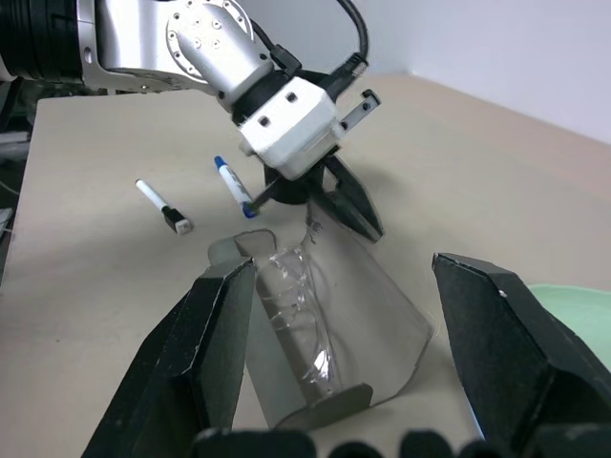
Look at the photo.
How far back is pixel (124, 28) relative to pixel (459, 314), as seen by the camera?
by 12.5 cm

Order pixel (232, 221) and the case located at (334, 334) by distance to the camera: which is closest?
The closer one is the case located at (334, 334).

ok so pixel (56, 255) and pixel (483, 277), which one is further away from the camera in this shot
Farther: pixel (56, 255)

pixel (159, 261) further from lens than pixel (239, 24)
yes

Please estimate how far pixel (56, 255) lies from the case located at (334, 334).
Somewhere around 22.6 cm.

